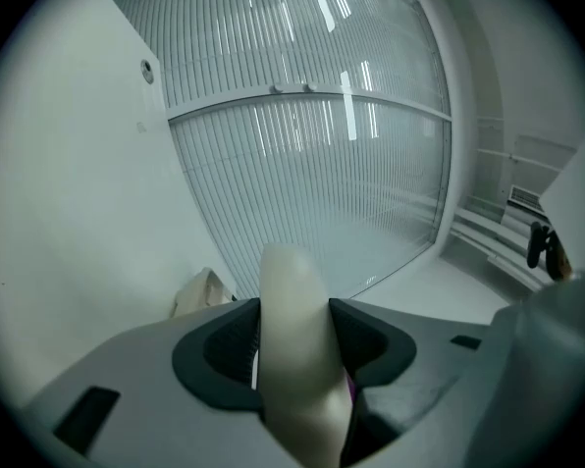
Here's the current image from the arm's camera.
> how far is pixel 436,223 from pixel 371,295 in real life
86.8 cm
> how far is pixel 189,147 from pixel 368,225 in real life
80.3 cm
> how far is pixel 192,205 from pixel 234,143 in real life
22.5 cm
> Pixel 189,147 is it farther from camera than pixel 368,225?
No
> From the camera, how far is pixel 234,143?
39.2 cm
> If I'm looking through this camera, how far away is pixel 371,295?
98.2 cm
